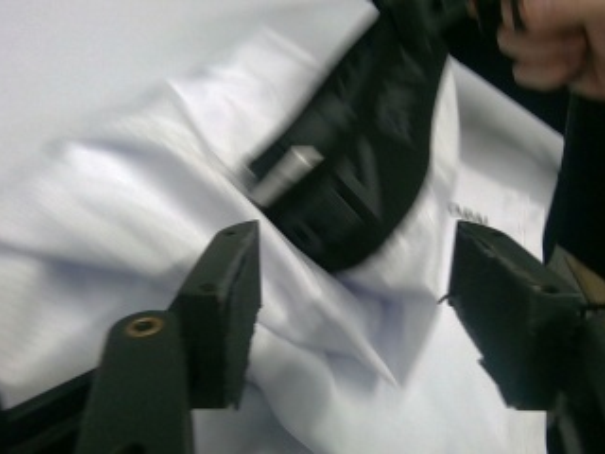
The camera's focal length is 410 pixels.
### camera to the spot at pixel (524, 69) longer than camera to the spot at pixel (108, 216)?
Yes

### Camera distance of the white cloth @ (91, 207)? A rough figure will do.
12cm

